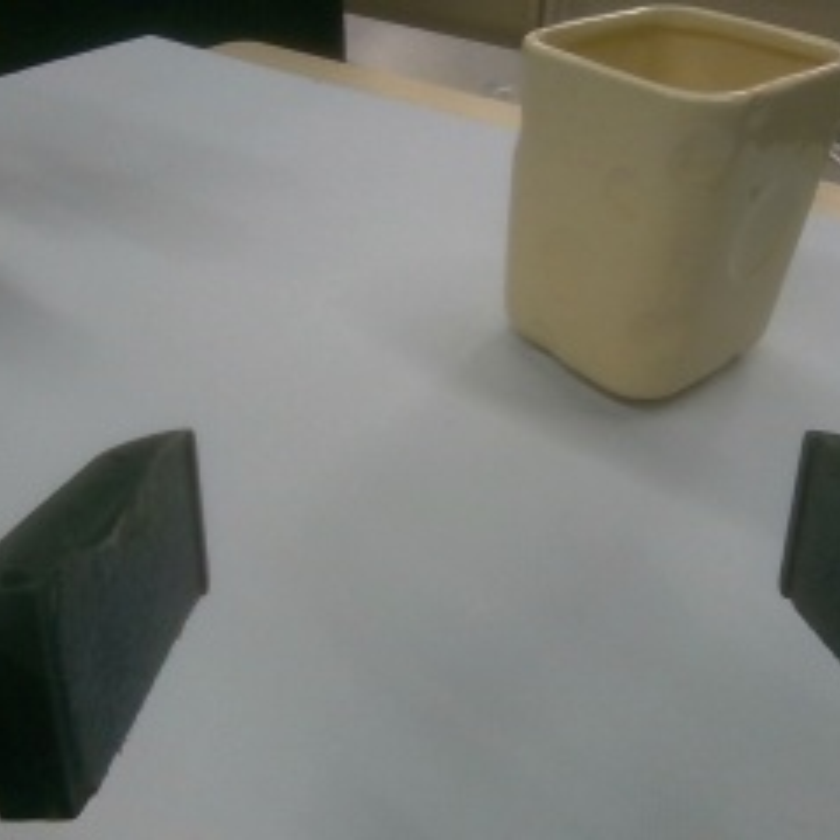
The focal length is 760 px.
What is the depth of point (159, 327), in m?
0.311
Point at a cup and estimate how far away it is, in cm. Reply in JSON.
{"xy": [684, 96], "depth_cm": 20.0}
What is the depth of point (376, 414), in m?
0.268
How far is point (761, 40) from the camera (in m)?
0.252
